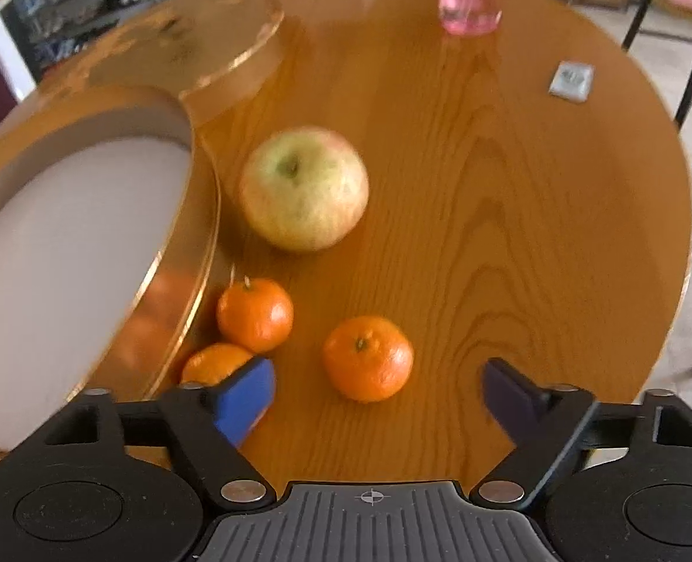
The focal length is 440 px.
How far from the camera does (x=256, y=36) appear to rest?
0.409m

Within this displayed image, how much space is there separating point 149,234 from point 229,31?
0.279 metres

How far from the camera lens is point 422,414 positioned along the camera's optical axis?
226 millimetres

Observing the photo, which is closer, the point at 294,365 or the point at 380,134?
the point at 294,365

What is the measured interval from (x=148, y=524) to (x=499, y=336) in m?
0.226

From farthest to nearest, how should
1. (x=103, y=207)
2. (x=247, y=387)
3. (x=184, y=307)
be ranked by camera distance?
(x=103, y=207) > (x=184, y=307) > (x=247, y=387)

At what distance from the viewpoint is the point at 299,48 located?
1.522ft

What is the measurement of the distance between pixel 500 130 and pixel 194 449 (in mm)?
348

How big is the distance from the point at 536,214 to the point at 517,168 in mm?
48

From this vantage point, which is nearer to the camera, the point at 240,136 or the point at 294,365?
the point at 294,365

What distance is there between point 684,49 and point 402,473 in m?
2.750

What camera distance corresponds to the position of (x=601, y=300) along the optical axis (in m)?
0.244

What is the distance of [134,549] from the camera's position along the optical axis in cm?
4.5

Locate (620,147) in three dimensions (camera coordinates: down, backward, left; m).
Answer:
(-0.115, -0.312, -0.236)

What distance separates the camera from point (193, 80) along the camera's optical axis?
1.235 feet

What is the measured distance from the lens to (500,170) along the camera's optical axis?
0.313 metres

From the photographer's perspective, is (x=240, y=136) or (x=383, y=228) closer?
(x=383, y=228)

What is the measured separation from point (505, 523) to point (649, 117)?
437mm

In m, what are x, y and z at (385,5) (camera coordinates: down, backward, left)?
(-0.374, -0.509, -0.048)

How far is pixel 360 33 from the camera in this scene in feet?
1.535

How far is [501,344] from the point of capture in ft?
0.789

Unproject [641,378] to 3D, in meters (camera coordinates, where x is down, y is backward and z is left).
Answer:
(0.060, -0.213, -0.175)

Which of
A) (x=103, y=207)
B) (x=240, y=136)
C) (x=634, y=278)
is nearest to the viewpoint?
(x=634, y=278)
